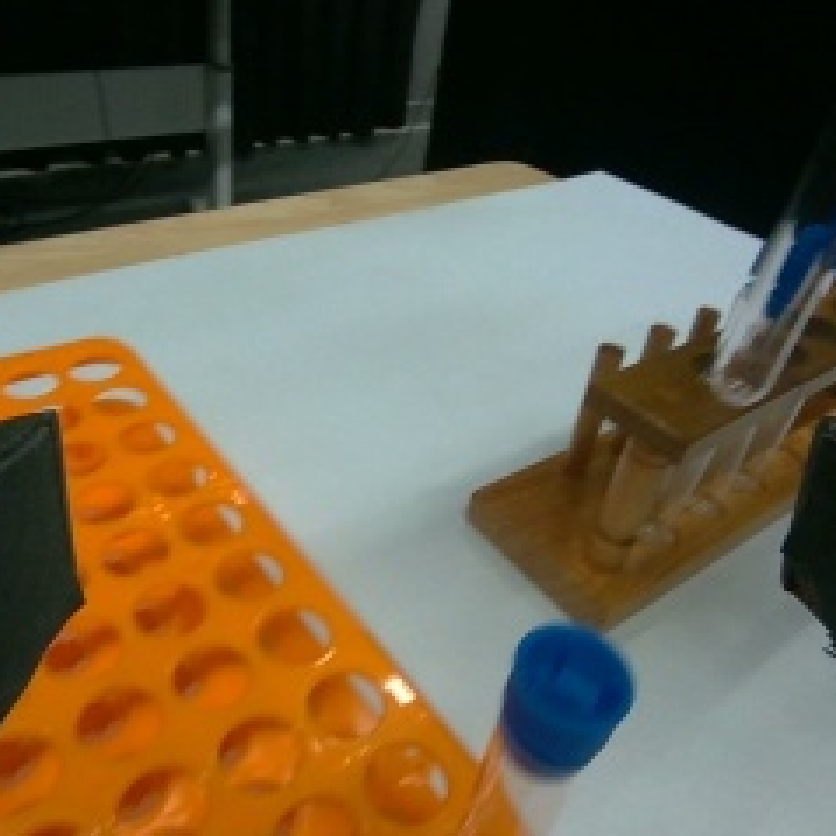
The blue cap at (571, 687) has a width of 1.5 cm.
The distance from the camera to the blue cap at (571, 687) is 10.2 cm.
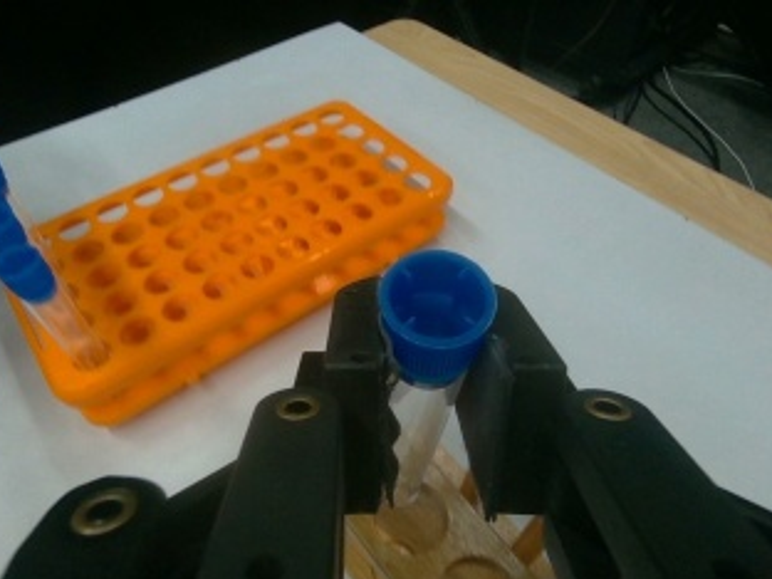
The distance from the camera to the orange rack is 29.3 cm.
